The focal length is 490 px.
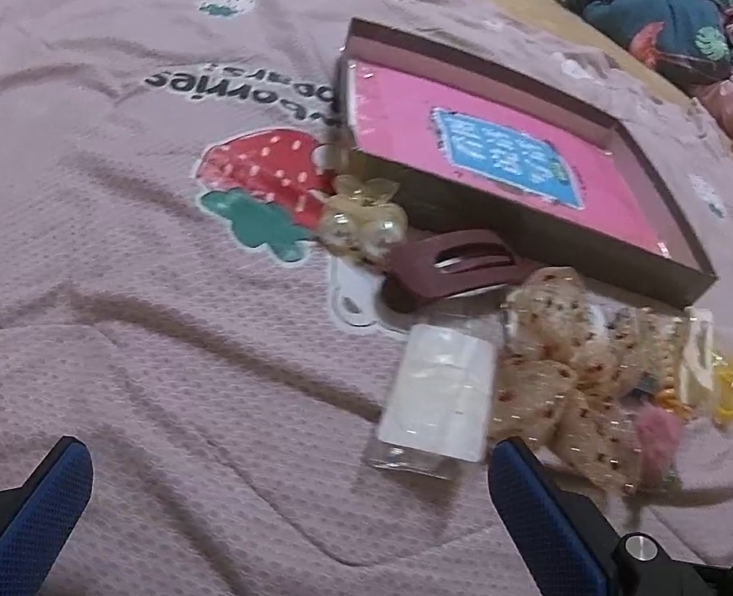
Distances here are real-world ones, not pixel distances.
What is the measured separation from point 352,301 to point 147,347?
0.304 ft

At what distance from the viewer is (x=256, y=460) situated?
0.163 m

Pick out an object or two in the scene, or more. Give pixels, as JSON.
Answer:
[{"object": "clear packet", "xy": [438, 393]}]

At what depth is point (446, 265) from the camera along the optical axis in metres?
0.242

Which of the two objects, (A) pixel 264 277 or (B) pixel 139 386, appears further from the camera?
(A) pixel 264 277

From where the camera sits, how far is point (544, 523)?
0.281 ft

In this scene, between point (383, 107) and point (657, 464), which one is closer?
point (657, 464)

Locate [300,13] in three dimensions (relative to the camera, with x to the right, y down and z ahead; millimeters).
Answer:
(-55, -280, 416)

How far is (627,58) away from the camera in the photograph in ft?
3.248

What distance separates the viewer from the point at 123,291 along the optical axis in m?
0.184

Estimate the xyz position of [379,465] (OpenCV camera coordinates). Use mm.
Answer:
(6, 63, 177)

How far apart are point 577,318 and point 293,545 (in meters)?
0.160

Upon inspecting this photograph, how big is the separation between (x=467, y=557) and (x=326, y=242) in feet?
0.517

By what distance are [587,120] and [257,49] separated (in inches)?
13.28

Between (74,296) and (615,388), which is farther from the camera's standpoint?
(615,388)

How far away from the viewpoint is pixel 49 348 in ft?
0.524

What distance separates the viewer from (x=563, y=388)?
7.67 inches

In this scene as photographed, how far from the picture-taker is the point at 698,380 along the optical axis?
24.5 cm
